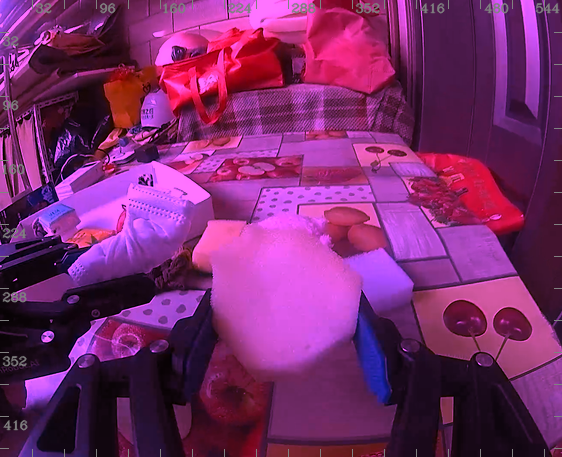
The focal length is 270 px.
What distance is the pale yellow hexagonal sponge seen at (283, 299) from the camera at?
10.1 centimetres
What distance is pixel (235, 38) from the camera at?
67.3 centimetres
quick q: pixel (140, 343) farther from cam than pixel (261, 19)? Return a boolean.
false
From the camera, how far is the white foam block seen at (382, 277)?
19.4 centimetres
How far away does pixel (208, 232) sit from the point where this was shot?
25.5 centimetres
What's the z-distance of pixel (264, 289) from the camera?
10.5 centimetres
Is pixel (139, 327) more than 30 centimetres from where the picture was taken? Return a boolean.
false
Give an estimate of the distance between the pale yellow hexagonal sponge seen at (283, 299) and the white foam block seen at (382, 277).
12.2 centimetres
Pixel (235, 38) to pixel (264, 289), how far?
85.5 centimetres
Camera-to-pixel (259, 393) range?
14.1 centimetres
